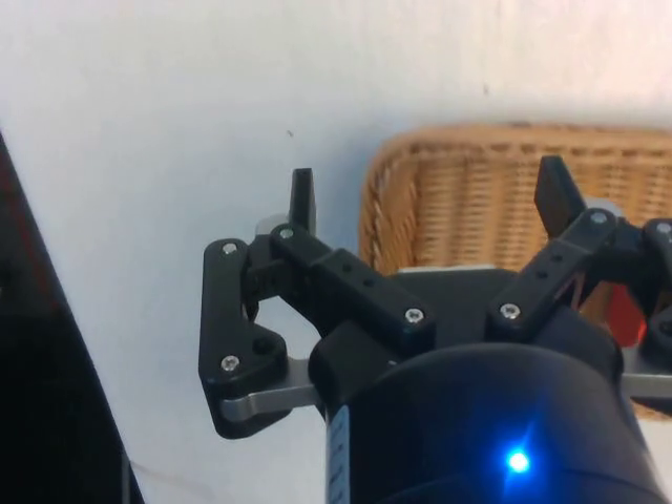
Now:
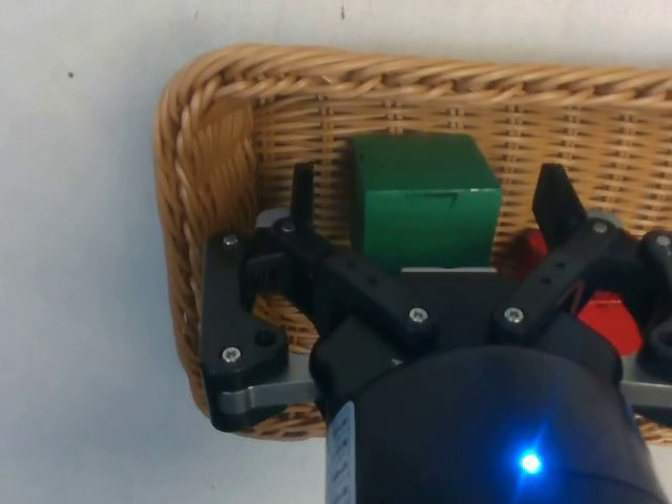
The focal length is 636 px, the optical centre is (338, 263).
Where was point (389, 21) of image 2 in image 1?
[521, 96]
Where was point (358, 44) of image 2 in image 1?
[496, 112]
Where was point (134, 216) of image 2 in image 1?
[320, 232]
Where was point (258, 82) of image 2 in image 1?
[437, 150]
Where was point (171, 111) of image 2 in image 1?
[378, 169]
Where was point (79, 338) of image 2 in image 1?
[268, 321]
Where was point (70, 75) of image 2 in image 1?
[290, 134]
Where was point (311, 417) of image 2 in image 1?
hidden
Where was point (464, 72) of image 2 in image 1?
[580, 143]
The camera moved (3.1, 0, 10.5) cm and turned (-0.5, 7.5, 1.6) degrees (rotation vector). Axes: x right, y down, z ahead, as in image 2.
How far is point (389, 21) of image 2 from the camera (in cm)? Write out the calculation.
In image 1: (521, 96)
Lens distortion: small
Corrected for the turn = (521, 96) rotated by (0.5, -7.5, -1.6) degrees = (429, 91)
Shift in y = 91 - 21 = 70 px
Pixels from centre = 91 - 263 = -172 px
Depth = (focal length · move down - pixels from centre · move ahead) / shift = (636 · 0 - (-172) · 10.5) / 70 = (0 - (-1806)) / 70 = 1806 / 70 = 25.8 cm
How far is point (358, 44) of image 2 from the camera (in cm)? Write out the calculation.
In image 1: (496, 112)
Lens distortion: small
Corrected for the turn = (496, 112) rotated by (0.5, -7.5, -1.6) degrees = (406, 107)
Shift in y = 107 - 44 = 63 px
Pixels from centre = 107 - 263 = -156 px
Depth = (focal length · move down - pixels from centre · move ahead) / shift = (636 · 0 - (-156) · 10.5) / 63 = (0 - (-1638)) / 63 = 1638 / 63 = 26.0 cm
